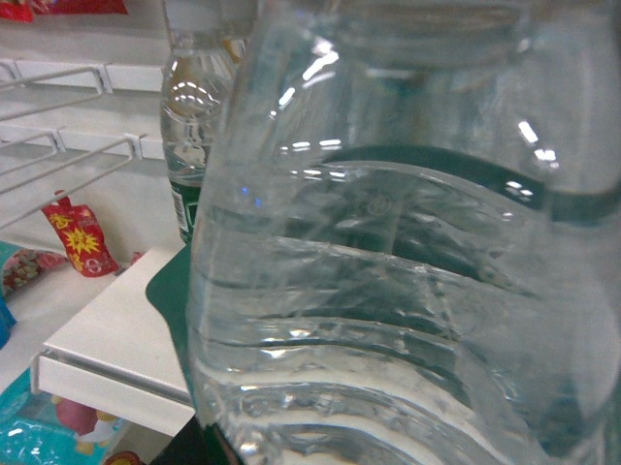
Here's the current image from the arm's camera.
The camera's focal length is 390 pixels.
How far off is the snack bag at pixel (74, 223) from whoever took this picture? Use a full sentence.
The snack bag at pixel (74, 223) appears at a camera distance of 67.7 cm.
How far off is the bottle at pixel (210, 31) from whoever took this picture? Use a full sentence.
The bottle at pixel (210, 31) appears at a camera distance of 23.0 cm.
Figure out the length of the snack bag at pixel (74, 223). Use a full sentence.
The longest measurement of the snack bag at pixel (74, 223) is around 16.1 cm.
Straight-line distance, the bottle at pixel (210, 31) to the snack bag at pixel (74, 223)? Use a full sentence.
Measured in 3D, the distance from the bottle at pixel (210, 31) to the snack bag at pixel (74, 223) is 58.4 cm.
